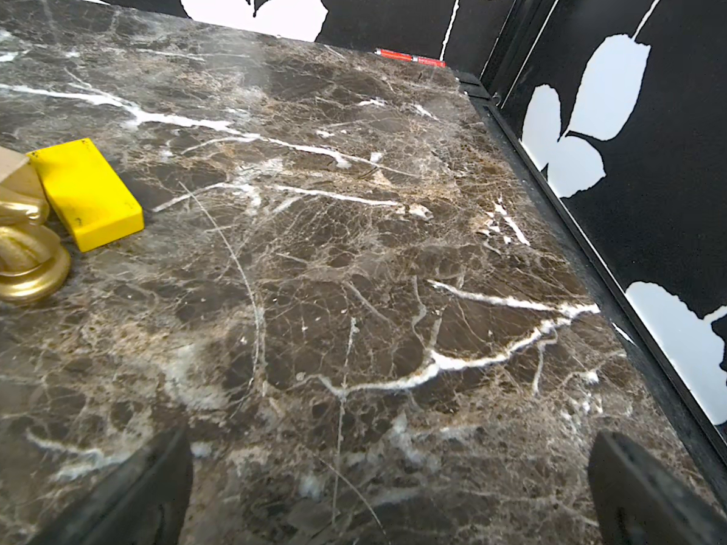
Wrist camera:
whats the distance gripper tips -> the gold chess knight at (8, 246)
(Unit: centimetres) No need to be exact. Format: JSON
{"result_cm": 16}
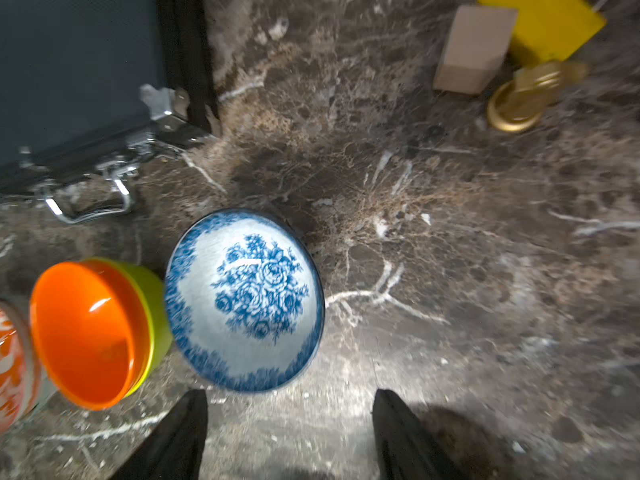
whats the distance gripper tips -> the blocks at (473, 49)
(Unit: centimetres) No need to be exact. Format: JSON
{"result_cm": 19}
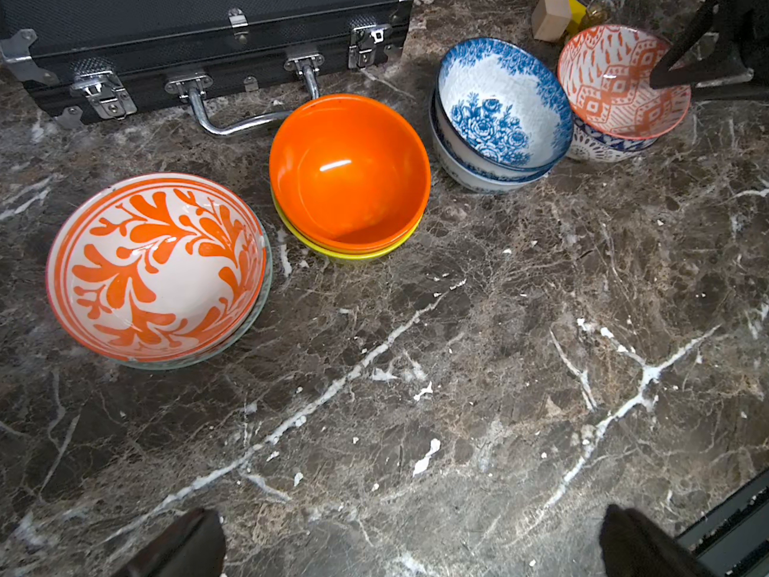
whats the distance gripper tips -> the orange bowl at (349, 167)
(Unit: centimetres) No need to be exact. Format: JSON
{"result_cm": 27}
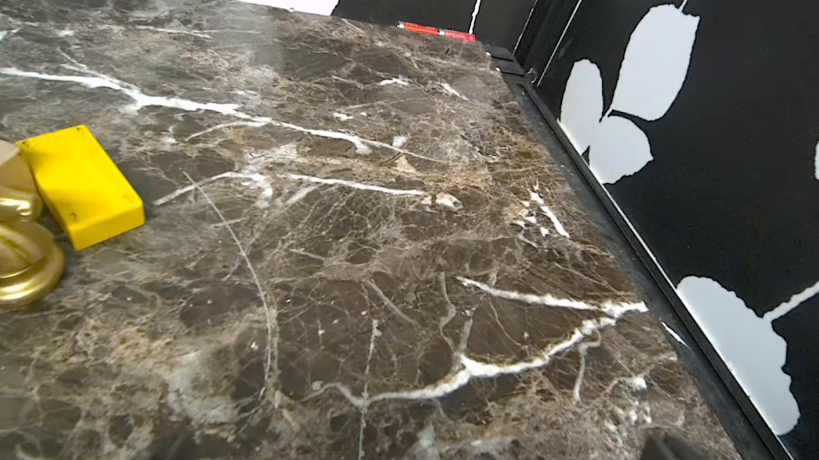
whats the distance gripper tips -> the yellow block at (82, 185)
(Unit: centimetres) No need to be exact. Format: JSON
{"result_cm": 19}
